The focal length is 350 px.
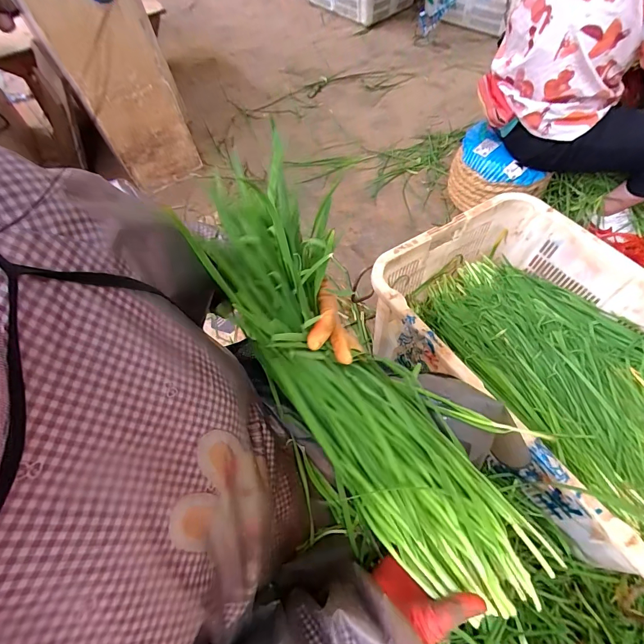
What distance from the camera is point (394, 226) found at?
1.253 metres

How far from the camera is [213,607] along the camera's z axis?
0.259 m

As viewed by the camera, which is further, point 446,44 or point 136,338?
point 446,44

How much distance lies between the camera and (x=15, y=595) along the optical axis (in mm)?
165

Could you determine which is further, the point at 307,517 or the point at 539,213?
the point at 539,213

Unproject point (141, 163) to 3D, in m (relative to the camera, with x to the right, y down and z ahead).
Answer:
(-0.695, -0.613, 1.358)

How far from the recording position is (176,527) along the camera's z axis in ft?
0.772

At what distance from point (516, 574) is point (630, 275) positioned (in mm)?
669

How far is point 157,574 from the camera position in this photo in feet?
0.727

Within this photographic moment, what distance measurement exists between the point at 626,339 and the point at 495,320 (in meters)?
0.246

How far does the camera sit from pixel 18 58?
1.549 meters

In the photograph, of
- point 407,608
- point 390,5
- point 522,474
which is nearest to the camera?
point 407,608

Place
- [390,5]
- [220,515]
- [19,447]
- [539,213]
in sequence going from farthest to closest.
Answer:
[390,5]
[539,213]
[220,515]
[19,447]

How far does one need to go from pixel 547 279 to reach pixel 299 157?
3.697 ft

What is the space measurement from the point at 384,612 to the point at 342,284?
925 mm

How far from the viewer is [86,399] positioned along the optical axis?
20.4 cm

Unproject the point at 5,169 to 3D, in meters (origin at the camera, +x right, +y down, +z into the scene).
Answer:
(-0.179, -0.086, 0.199)

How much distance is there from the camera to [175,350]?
0.266m

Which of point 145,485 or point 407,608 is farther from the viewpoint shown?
point 407,608

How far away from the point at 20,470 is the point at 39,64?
1979 millimetres

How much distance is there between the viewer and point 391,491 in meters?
0.353

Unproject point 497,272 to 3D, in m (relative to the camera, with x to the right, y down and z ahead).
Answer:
(0.430, -0.120, 0.862)

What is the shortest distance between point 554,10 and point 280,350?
0.969 meters
